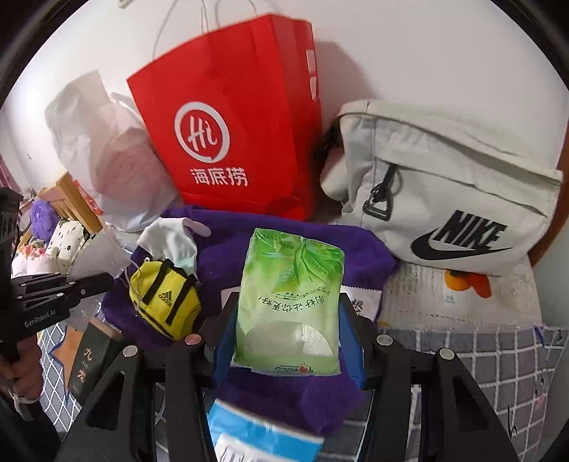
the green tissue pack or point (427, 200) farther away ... Point (427, 200).
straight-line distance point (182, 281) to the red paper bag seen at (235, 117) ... 19.5 cm.
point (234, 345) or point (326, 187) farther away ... Point (326, 187).
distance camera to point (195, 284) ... 24.9 cm.
